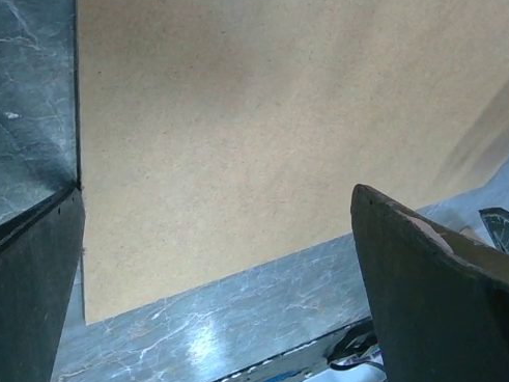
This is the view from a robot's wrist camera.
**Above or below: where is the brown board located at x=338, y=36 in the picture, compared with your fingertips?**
above

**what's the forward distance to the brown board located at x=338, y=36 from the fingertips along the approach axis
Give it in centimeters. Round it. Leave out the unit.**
5

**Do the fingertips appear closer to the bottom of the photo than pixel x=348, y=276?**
no

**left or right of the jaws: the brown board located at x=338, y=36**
right

